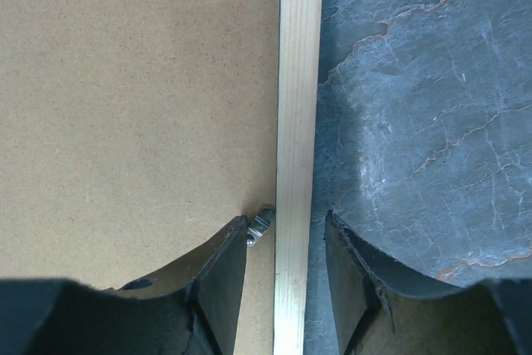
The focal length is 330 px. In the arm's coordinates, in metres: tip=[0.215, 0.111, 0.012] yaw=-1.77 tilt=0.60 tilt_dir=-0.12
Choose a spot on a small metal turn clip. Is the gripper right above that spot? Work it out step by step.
Small metal turn clip: at (260, 224)
Spot straight below the gripper: (284, 220)
Error right in the picture: about -0.011 m
Error up in the picture: about -0.003 m
Picture right, in the arm's axes = (cos(yaw), sin(yaw)) = (cos(-1.77), sin(-1.77)) = (-0.198, -0.980)
Picture up, in the arm's axes = (-sin(yaw), cos(yaw)) = (0.980, -0.198)
Move = error right * picture right + error up * picture up = -0.011 * (-0.198, -0.980) + (-0.003) * (0.980, -0.198) = (-0.001, 0.011) m
Target = tip + move = (0.215, 0.111) + (-0.001, 0.011) = (0.214, 0.122) m
Distance to move = sqrt((-0.001)^2 + 0.011^2) = 0.011 m
Lined up (within 0.02 m)? 0.011 < 0.02, so yes
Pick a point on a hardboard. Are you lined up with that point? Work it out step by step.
Hardboard: at (119, 114)
Spot straight below the gripper: (284, 220)
Error right in the picture: about -0.071 m
Error up in the picture: about 0.047 m
Picture right, in the arm's axes = (cos(yaw), sin(yaw)) = (cos(-1.77), sin(-1.77)) = (-0.198, -0.980)
Picture up, in the arm's axes = (-sin(yaw), cos(yaw)) = (0.980, -0.198)
Move = error right * picture right + error up * picture up = -0.071 * (-0.198, -0.980) + 0.047 * (0.980, -0.198) = (0.060, 0.060) m
Target = tip + move = (0.215, 0.111) + (0.060, 0.060) = (0.275, 0.171) m
Distance to move = sqrt(0.060^2 + 0.060^2) = 0.085 m
Lined up (within 0.02 m)? 0.085 >= 0.02, so no
